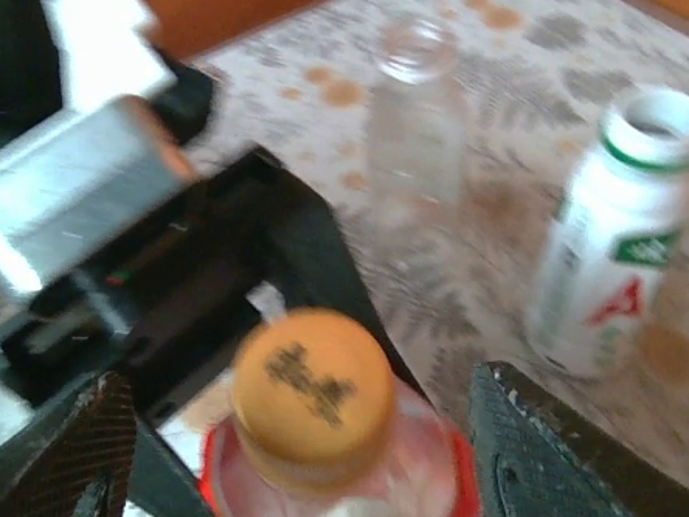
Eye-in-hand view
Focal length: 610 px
Prompt: If you stood in front of the camera facing into its lens, which hand would be on the side of the white bottle seen at (626, 202): right or left?
Response: left

Prompt: Seen from the reverse side of a transparent slide of this photo, which side of the golden-brown cap seen at (312, 387) is the white bottle seen at (626, 202) on: left or right?
Response: left

Prompt: Suppose the white bottle seen at (626, 202) and the golden-brown cap seen at (312, 387) traded containers that were each made to measure. Which would end up not fitting, the golden-brown cap seen at (312, 387) or the white bottle seen at (626, 202)?
Response: the white bottle

Prompt: Is it a mistake to think the golden-brown cap seen at (312, 387) is larger in real life than the white bottle seen at (626, 202)?
Response: yes

Prompt: In a camera frame with z pointing forward, is the z-offset from the golden-brown cap seen at (312, 387) to the white bottle seen at (626, 202) positive or negative?
Response: positive

Prompt: If the white bottle seen at (626, 202) is ranked as less distant from the camera than the golden-brown cap seen at (312, 387), is that ranking wrong or correct?
Response: wrong

